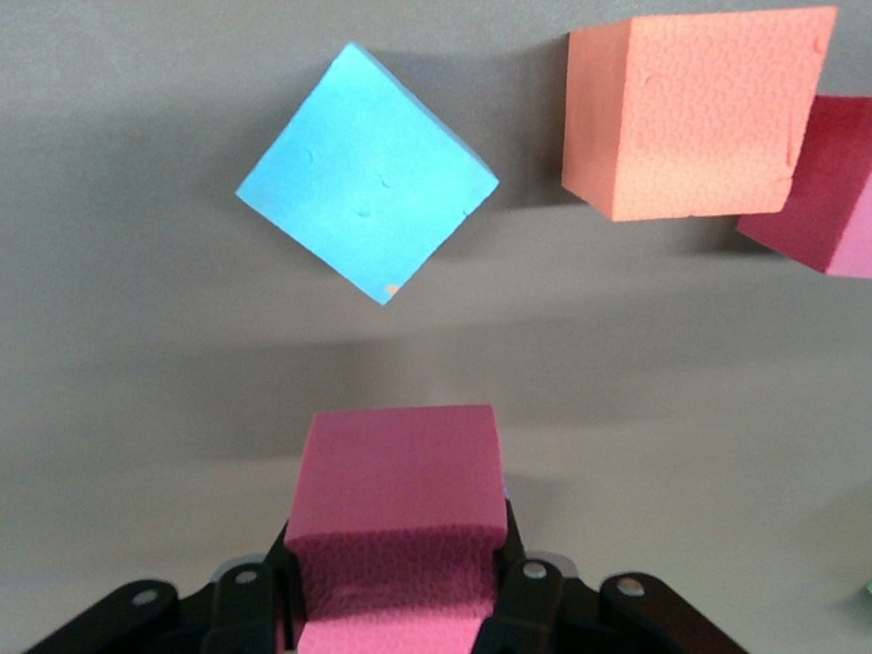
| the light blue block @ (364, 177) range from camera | 16.5 cm |
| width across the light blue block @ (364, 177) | 5.9 cm |
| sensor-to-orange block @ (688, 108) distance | 15.7 cm |
